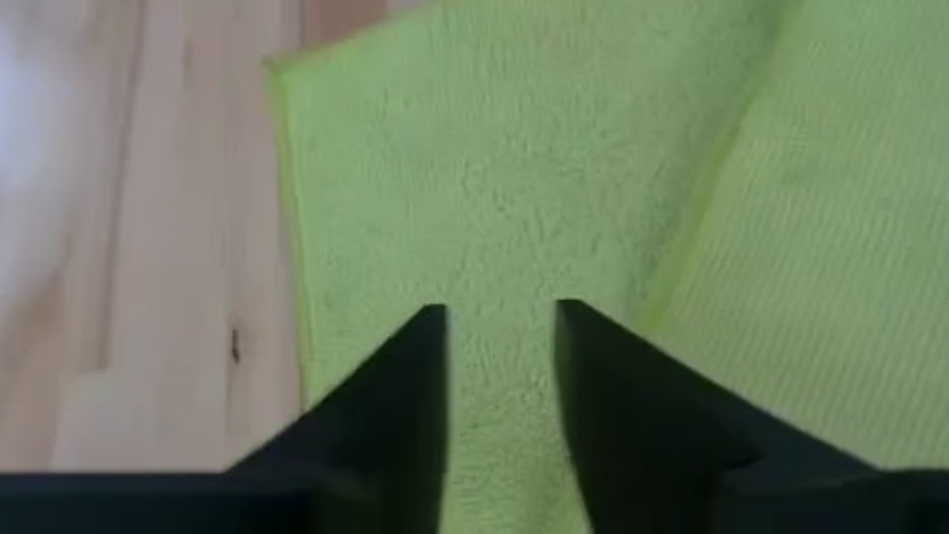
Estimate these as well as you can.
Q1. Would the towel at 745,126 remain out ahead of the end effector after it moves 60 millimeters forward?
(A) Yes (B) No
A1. A

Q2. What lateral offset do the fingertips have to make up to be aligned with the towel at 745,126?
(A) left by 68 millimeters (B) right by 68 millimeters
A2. B

